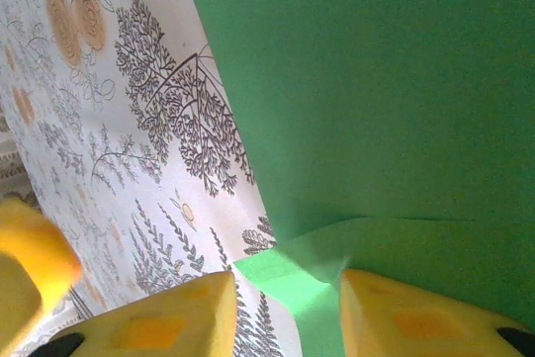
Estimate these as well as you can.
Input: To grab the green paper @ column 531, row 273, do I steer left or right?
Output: Right, no doubt.
